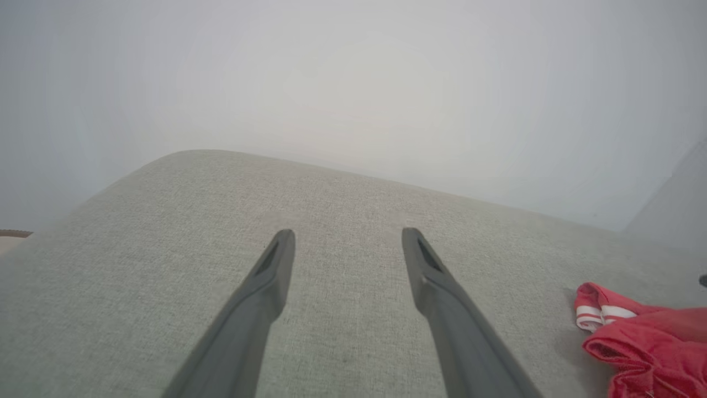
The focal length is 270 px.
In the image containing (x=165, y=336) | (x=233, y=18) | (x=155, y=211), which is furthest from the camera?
(x=233, y=18)

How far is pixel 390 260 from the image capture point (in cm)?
26.5

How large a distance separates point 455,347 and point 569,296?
0.29 meters

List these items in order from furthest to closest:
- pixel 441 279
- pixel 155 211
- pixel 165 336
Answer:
pixel 155 211 > pixel 165 336 > pixel 441 279

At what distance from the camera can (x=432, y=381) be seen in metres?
0.18

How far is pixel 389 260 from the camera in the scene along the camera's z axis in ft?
0.87

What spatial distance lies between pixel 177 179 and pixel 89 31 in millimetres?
503

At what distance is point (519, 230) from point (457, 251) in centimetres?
12.2

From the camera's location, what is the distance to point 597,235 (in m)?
0.38

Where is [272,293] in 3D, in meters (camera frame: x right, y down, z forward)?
(-0.023, 0.030, 0.075)

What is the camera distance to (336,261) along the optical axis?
10.04 inches

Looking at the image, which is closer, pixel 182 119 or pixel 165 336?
pixel 165 336

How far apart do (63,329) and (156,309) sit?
2.25 inches

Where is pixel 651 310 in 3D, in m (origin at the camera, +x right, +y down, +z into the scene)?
(0.268, 0.110, 0.225)

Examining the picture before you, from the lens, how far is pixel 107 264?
0.719ft

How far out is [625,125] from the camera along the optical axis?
1.771 feet

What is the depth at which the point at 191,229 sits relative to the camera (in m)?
0.27

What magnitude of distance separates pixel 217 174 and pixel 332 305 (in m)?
0.26

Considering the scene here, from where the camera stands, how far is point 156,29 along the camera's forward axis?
0.53 m

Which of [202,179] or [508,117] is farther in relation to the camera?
[508,117]

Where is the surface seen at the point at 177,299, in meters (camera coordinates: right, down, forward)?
(-0.134, 0.084, 0.201)

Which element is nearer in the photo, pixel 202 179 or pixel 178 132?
pixel 202 179

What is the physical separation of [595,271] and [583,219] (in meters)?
0.46
